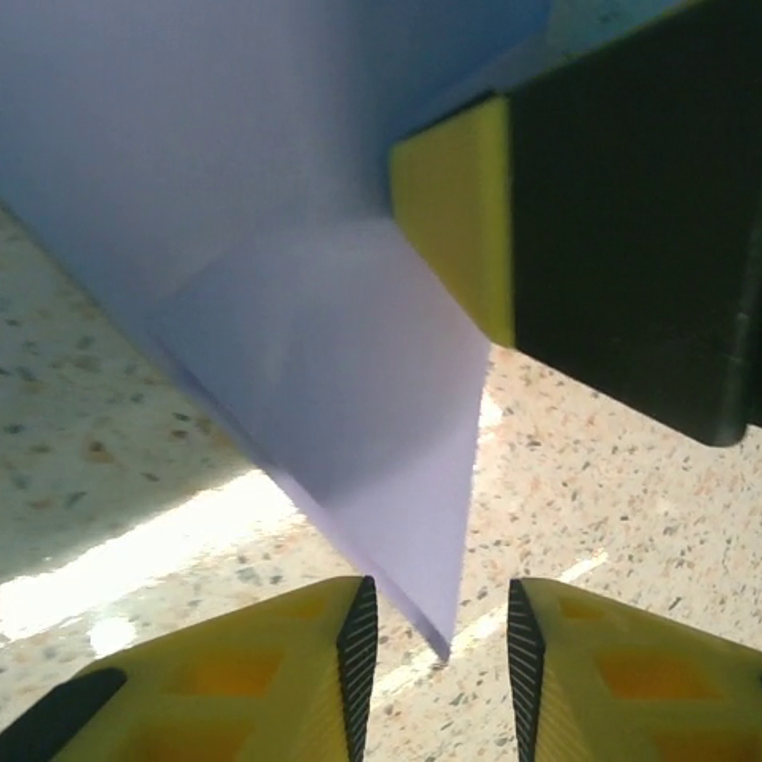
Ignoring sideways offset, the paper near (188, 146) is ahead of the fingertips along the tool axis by 36 millimeters.
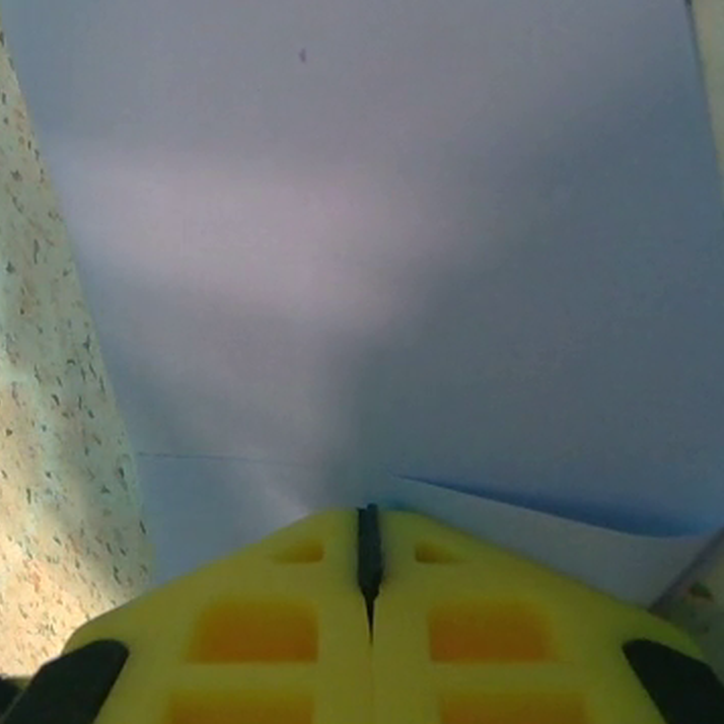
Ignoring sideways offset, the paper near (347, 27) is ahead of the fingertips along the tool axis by 16 millimeters.
